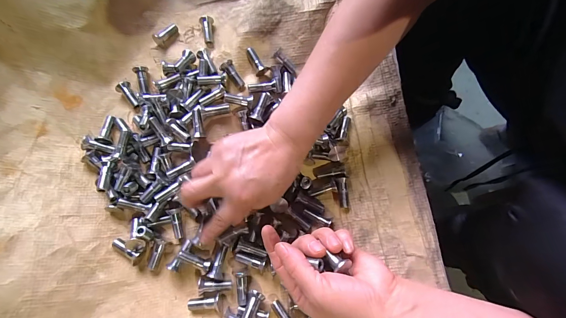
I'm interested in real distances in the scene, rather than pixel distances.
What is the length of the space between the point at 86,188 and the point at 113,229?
0.195ft

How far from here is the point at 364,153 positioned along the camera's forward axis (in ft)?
1.12

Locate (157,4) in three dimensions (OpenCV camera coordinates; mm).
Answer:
(-177, -218, 401)

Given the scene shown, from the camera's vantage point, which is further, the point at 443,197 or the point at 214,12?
the point at 443,197

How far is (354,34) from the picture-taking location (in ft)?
0.82

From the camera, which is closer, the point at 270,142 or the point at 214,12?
the point at 270,142

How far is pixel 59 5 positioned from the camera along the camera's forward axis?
1.098 ft

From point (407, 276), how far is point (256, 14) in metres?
0.35

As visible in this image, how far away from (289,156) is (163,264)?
0.19 metres

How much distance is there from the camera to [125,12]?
0.38 meters

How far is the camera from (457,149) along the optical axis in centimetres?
47.7

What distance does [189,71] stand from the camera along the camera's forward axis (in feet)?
1.23

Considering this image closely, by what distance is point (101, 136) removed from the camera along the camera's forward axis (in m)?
0.35

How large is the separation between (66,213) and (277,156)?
24.4 centimetres

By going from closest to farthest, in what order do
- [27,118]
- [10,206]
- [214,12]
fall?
[10,206]
[27,118]
[214,12]

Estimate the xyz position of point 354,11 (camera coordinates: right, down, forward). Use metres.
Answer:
(0.062, -0.129, 0.249)

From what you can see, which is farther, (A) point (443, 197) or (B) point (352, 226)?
(A) point (443, 197)

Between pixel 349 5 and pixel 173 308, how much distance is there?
13.75 inches

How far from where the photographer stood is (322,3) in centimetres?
35.4

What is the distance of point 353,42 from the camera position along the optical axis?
0.819ft

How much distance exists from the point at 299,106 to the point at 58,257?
0.29 m

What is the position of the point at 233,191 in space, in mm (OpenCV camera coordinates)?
(-47, 31, 270)

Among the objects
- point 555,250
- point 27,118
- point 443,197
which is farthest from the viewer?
point 443,197
